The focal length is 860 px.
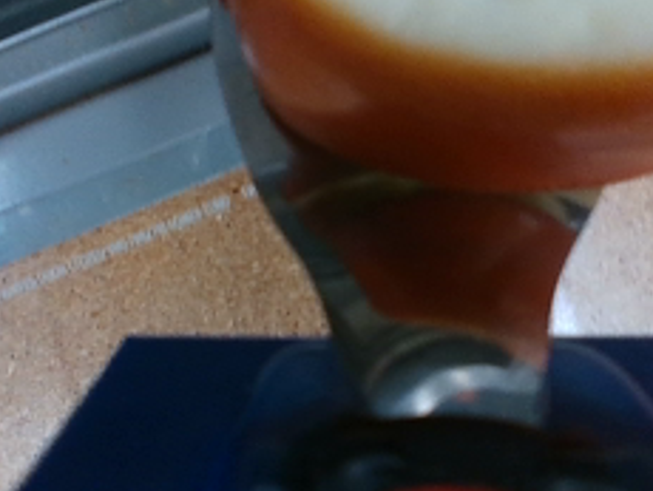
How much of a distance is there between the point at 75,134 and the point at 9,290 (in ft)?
0.28

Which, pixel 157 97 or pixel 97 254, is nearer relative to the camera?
pixel 157 97

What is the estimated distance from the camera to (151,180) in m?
0.17

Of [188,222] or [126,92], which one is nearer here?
[126,92]

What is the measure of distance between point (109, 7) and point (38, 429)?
128 millimetres

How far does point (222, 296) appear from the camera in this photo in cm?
24.0

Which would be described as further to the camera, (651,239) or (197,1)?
(651,239)

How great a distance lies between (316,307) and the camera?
239mm

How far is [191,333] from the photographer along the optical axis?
0.24 metres

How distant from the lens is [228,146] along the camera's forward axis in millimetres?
176

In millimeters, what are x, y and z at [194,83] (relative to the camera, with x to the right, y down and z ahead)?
(-26, -32, 172)

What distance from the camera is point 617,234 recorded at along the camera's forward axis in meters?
0.24

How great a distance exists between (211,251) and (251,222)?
1.3 centimetres

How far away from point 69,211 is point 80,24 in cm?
3.8

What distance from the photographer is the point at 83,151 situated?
172 millimetres

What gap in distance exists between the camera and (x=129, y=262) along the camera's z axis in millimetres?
241

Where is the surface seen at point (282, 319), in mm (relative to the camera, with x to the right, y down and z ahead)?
(-12, 20, 239)

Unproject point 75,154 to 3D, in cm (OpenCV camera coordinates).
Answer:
(-4.9, -1.8, 17.2)

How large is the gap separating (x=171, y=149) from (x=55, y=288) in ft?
0.28

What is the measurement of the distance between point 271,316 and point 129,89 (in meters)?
0.09

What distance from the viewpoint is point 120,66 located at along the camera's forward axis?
0.17 m
